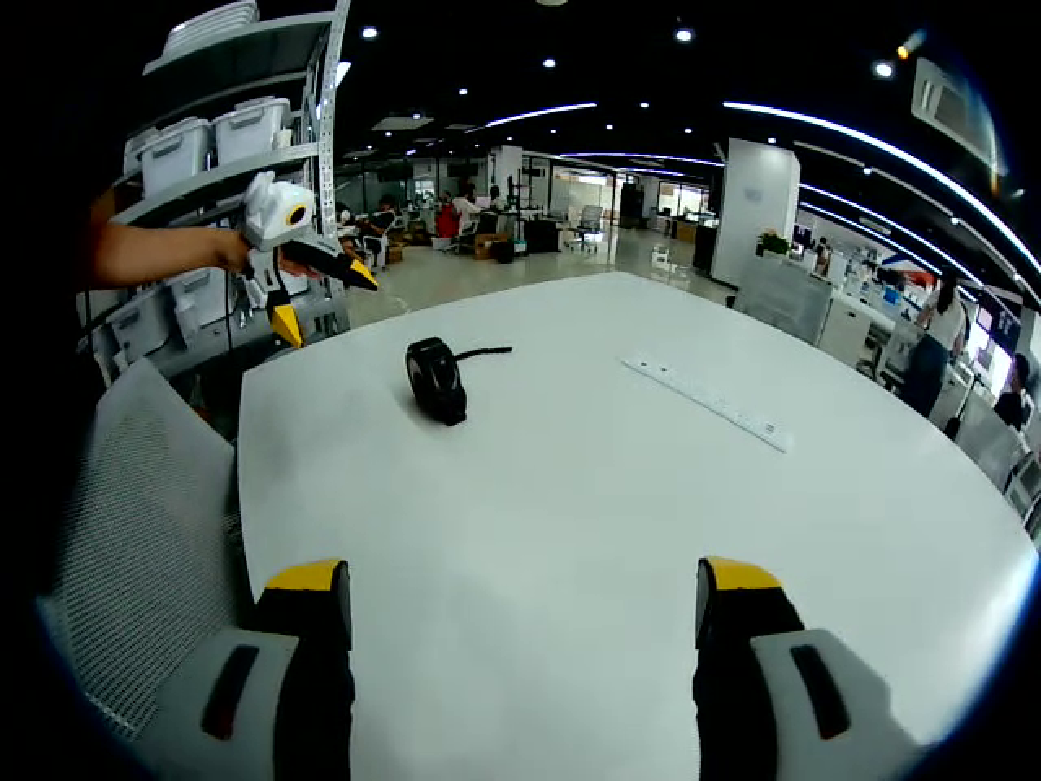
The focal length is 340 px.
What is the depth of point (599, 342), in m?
0.605
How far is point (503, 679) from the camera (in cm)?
17.5
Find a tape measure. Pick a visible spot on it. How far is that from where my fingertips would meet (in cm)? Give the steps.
Where the fingertips would meet: pixel (536, 559), depth ~ 12.5 cm
Tape measure: pixel (435, 379), depth ~ 37.7 cm
Forward = object depth - fingertip depth = 37.7 - 12.5 = 25.2 cm
Right of the fingertips ~ -10.7 cm
Down from the fingertips ~ -8.7 cm
Total distance = sqrt(forward**2 + right**2 + down**2) = sqrt(25.2**2 + (-10.7)**2 + (-8.7)**2) = 28.7 cm
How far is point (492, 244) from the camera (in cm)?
441.2
